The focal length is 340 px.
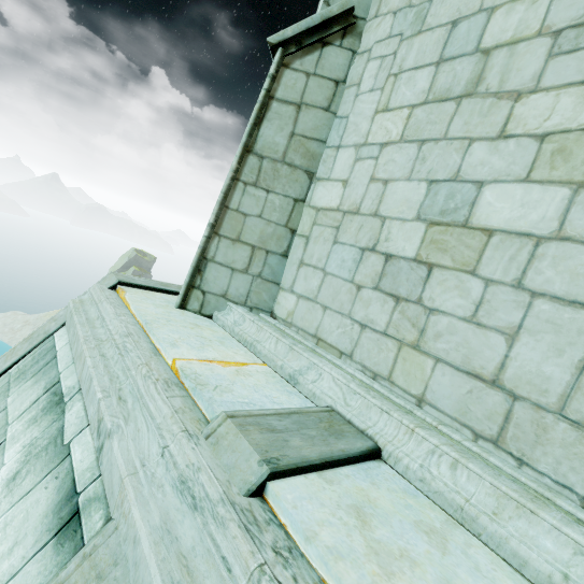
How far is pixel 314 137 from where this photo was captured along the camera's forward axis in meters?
4.27

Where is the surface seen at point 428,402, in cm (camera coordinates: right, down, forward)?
(108, 88, 273)

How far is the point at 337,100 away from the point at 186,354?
3.40 meters

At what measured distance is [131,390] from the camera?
8.61 ft

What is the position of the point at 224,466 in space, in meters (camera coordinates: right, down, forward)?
(-0.38, 0.98, 1.87)

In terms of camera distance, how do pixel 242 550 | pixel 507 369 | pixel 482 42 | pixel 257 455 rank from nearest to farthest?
pixel 242 550
pixel 257 455
pixel 507 369
pixel 482 42

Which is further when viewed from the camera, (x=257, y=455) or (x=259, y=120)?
(x=259, y=120)

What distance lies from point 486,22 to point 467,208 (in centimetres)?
159

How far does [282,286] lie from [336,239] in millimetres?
968

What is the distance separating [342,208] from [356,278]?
2.82 feet

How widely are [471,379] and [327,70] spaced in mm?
3763

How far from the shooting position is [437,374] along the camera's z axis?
273 centimetres

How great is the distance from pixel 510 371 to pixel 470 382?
275mm

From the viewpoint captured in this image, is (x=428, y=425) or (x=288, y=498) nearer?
(x=288, y=498)

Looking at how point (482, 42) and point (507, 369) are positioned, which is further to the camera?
point (482, 42)

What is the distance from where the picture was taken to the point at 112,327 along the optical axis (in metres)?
3.56

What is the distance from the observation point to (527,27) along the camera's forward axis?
2.75 m

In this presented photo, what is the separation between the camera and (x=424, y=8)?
3.54 m

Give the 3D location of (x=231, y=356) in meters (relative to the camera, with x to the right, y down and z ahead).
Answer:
(-0.61, 0.66, 3.42)

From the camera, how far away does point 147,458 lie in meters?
2.03

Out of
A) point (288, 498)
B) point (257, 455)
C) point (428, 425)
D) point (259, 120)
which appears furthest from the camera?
point (259, 120)

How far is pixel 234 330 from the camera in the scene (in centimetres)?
408

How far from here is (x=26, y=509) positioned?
231cm
